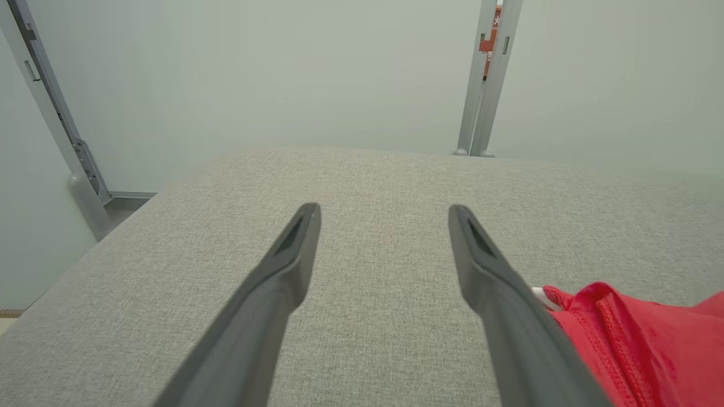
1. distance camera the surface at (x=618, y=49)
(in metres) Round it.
Roughly 0.63 metres.
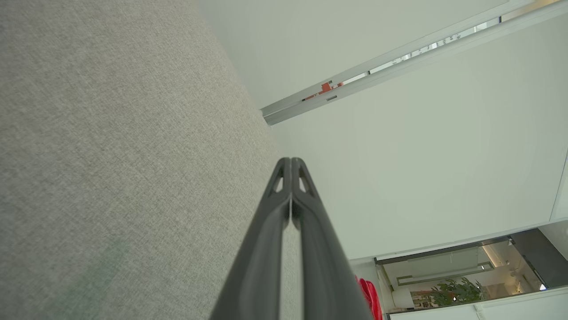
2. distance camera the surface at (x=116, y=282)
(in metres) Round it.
Roughly 0.13 metres.
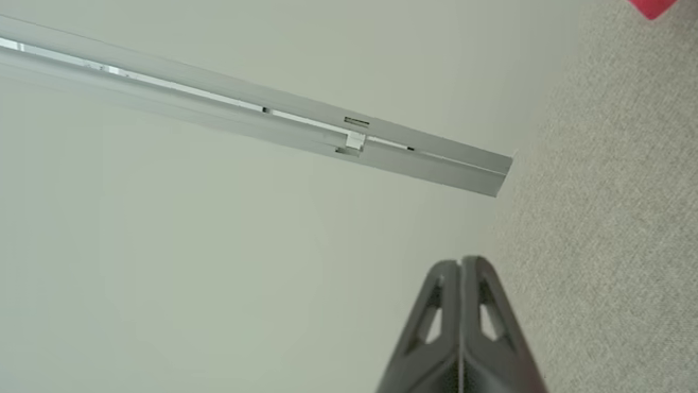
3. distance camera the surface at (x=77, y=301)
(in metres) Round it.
Roughly 1.00 metres.
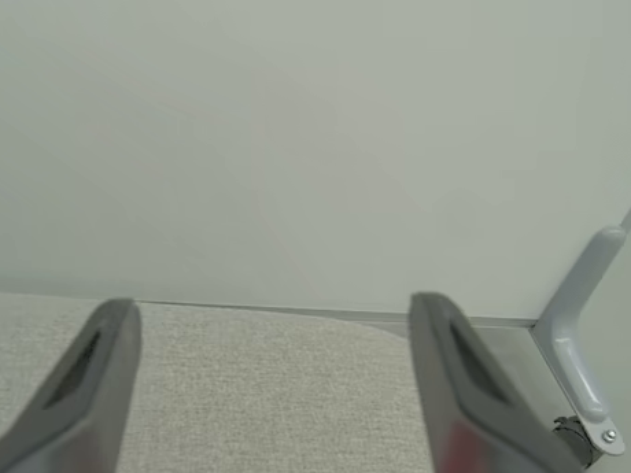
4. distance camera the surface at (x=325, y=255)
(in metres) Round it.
Roughly 0.78 metres.
